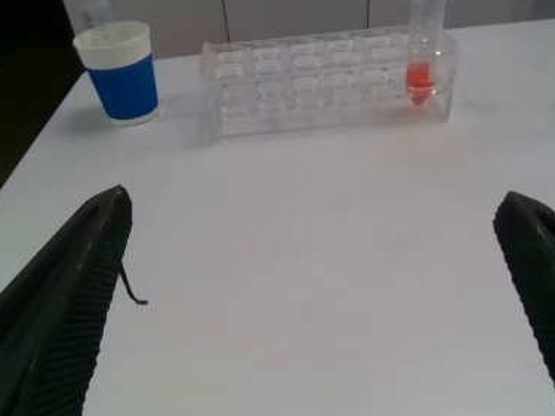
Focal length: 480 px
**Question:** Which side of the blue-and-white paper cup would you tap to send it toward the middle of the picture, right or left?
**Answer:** left

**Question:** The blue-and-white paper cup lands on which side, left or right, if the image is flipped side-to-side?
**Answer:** right

